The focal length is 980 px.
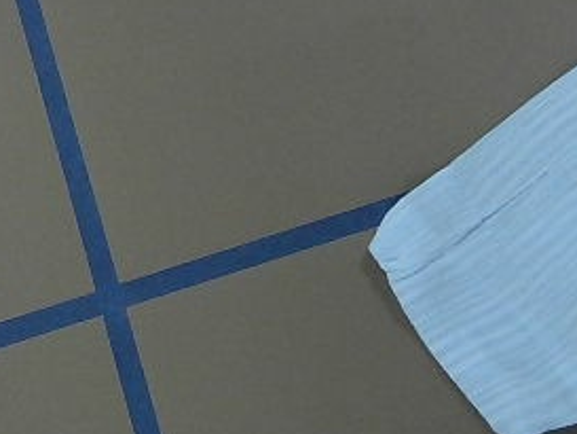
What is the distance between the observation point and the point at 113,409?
0.40 meters

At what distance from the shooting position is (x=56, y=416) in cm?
39.8

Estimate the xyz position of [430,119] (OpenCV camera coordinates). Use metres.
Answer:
(0.060, -0.042, 0.422)

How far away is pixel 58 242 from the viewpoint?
410 millimetres

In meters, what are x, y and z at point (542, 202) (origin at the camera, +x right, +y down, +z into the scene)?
(0.104, -0.007, 0.415)

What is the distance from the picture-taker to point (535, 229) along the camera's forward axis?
413 millimetres

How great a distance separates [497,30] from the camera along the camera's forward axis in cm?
42.9

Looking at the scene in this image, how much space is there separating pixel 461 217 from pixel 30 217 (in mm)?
179

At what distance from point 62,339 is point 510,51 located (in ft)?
0.74

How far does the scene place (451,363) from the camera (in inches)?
15.87

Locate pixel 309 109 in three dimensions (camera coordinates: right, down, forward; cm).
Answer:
(0.9, -4.6, 42.2)

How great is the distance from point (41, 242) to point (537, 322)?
0.670 feet

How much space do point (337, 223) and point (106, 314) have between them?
0.335 ft

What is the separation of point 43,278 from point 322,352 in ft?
0.39

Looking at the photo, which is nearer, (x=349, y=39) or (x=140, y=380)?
(x=140, y=380)

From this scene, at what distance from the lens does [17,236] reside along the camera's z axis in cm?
41.0

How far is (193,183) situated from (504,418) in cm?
15.4

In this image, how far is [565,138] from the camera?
419 millimetres

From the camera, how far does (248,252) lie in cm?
41.1
